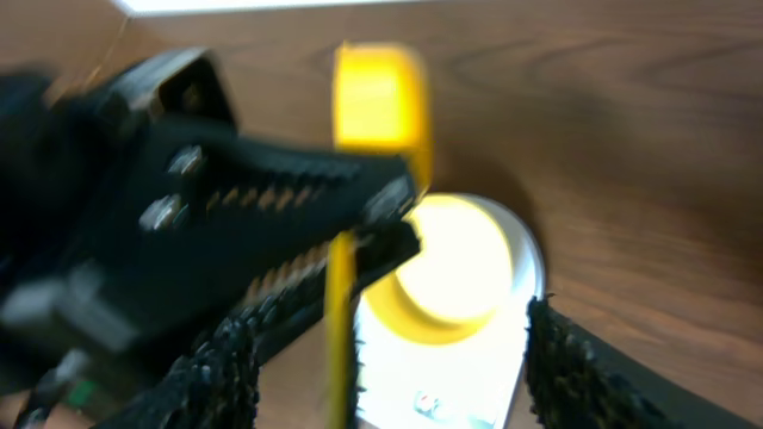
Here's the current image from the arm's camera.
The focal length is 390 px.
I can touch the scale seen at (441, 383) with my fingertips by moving 53 mm right, 195 mm down and 165 mm forward.
